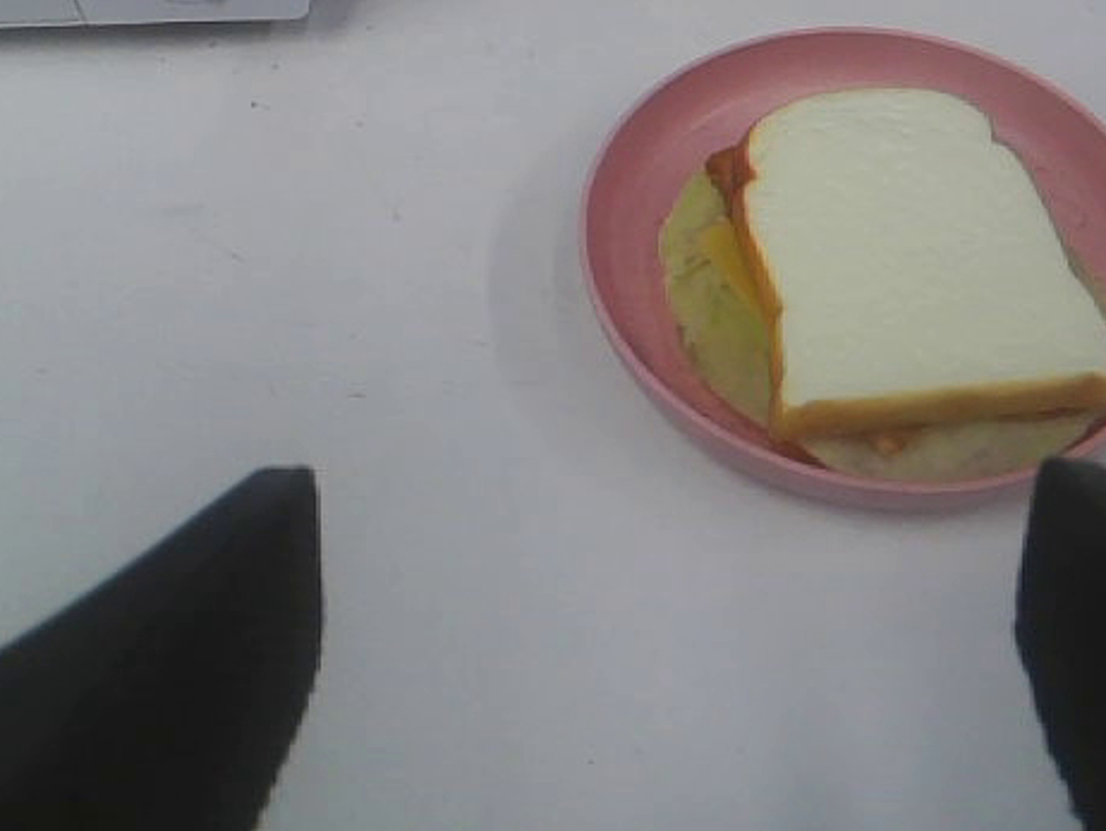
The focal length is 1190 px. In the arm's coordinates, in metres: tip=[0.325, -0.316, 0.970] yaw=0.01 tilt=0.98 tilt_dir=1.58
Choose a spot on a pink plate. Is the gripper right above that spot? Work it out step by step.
Pink plate: pixel (1100, 199)
Going straight down, the gripper lands: below the picture
Error right in the picture ≈ 0.169 m
Error up in the picture ≈ 0.226 m
Picture right, in the arm's axes = (cos(yaw), sin(yaw)) = (cos(0.01), sin(0.01)) = (1.000, 0.010)
Picture up, in the arm's axes = (-sin(yaw), cos(yaw)) = (-0.010, 1.000)
Move = error right * picture right + error up * picture up = 0.169 * (1.000, 0.010) + 0.226 * (-0.010, 1.000) = (0.167, 0.228) m
Goal = tip + move = (0.325, -0.316) + (0.167, 0.228) = (0.492, -0.088) m
Distance to move = sqrt(0.167^2 + 0.228^2) = 0.283 m
Lined up (within 0.02 m)? 0.283 >= 0.02, so no
